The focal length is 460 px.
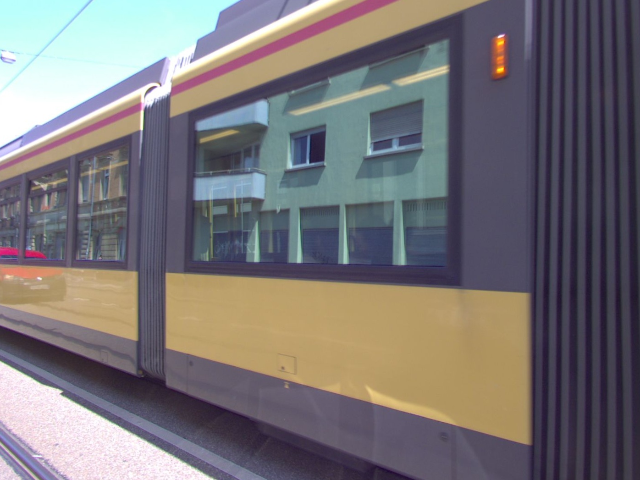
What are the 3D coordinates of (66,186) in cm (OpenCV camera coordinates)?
(-307, -63, 544)

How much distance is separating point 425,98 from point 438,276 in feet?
2.91

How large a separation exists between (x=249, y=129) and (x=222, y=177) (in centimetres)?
43

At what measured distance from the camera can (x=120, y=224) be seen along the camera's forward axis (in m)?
8.69

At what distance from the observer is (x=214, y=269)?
350 cm

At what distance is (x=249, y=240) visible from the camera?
3123 millimetres

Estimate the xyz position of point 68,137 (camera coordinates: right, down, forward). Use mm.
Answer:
(-3024, -1193, 5400)

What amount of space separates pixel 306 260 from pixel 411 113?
1.04 meters

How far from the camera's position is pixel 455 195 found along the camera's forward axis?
101 inches

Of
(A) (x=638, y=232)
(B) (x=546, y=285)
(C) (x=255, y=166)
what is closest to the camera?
(A) (x=638, y=232)

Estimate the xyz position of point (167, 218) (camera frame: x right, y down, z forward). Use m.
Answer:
(-1.48, -0.20, 4.38)

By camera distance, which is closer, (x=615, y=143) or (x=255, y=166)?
(x=615, y=143)

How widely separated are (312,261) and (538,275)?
4.53ft

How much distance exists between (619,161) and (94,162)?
4.56m

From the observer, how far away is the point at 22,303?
630 centimetres

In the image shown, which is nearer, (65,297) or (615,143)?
(615,143)

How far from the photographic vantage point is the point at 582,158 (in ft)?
5.90

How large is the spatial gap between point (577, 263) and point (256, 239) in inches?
77.3

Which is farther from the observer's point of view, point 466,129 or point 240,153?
point 466,129

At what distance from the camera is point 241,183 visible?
320 cm

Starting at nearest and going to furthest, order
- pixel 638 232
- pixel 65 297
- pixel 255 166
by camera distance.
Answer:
pixel 638 232, pixel 255 166, pixel 65 297

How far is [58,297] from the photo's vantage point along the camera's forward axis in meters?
5.42

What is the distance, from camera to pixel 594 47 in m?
1.82
